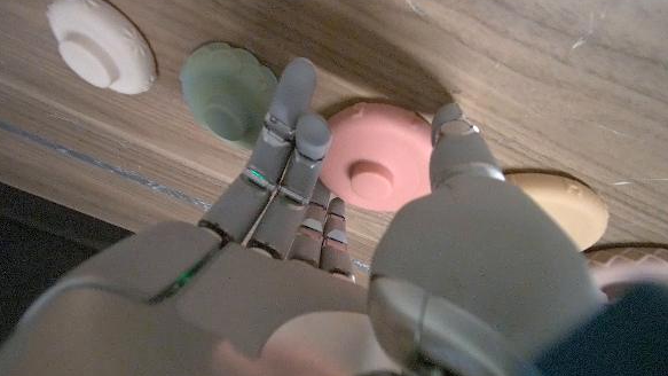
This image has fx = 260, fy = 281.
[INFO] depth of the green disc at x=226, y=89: 13.4 cm
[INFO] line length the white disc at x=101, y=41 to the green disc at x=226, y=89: 6.9 cm
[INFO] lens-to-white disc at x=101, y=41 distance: 13.3 cm
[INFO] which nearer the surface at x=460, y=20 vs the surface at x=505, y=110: the surface at x=460, y=20
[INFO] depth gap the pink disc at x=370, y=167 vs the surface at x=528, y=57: 3.8 cm
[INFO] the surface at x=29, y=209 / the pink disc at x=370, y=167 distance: 62.9 cm
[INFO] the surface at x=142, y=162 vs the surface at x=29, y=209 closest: the surface at x=142, y=162
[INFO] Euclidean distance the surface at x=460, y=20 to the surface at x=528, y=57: 3.3 cm
